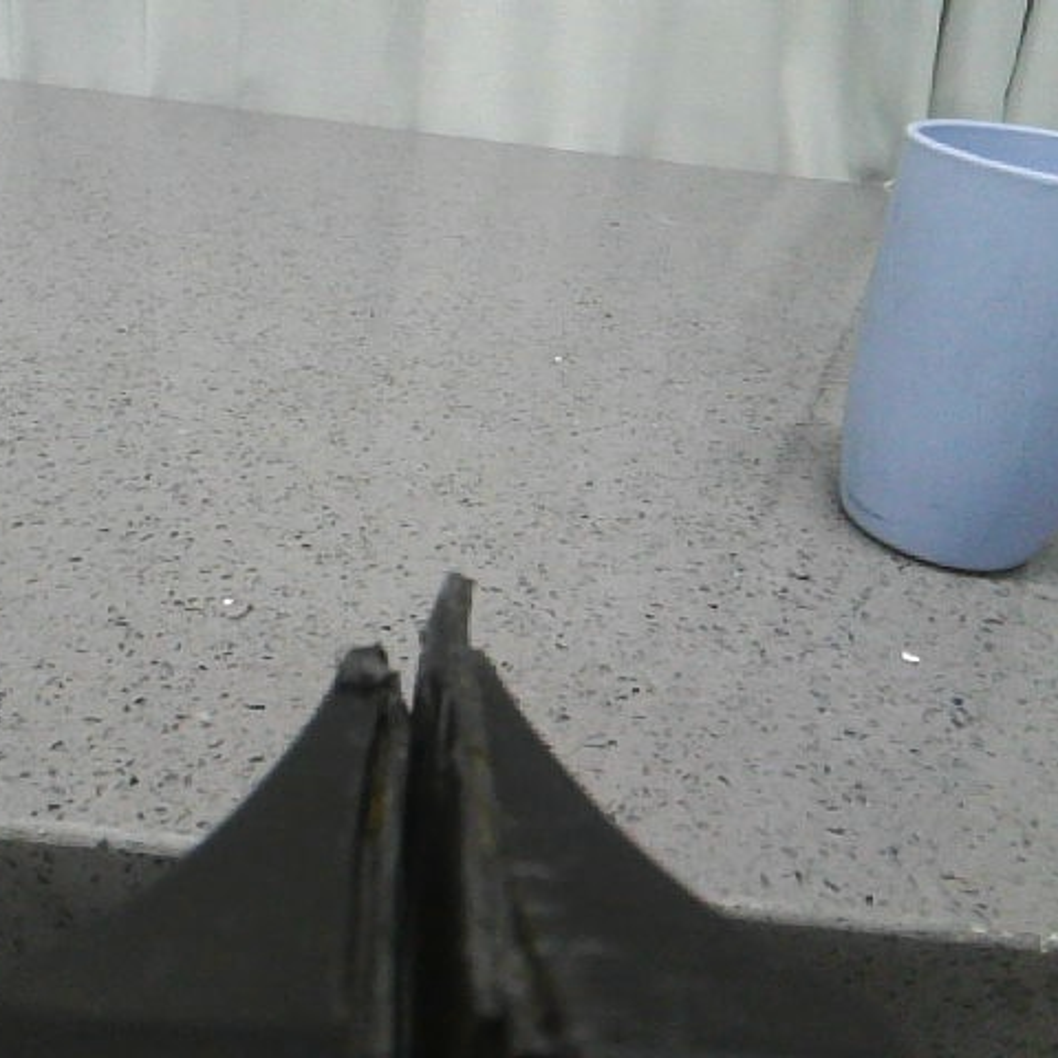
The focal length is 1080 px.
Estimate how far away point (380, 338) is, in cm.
39.9
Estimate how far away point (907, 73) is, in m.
0.712
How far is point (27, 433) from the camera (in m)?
0.306
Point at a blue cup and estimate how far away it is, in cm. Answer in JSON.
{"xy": [995, 342], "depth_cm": 25.7}
